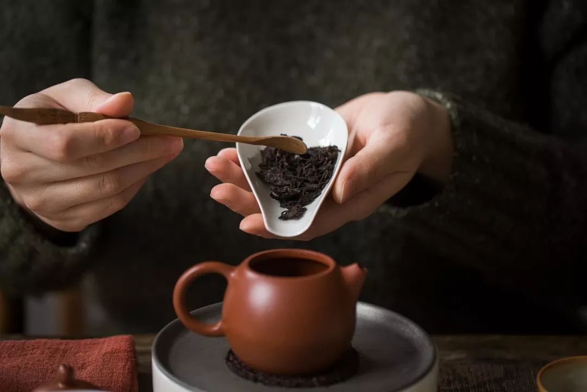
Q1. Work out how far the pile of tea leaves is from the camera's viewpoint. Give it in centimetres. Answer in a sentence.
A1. The pile of tea leaves appears at a camera distance of 73.1 centimeters.

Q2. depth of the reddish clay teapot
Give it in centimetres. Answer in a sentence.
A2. The camera sees the reddish clay teapot at a depth of 55.6 centimeters.

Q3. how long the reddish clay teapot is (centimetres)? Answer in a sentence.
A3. Lengthwise, the reddish clay teapot comes in at around 11.2 centimeters.

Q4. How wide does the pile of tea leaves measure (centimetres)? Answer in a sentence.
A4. The width of the pile of tea leaves is 6.5 centimeters.

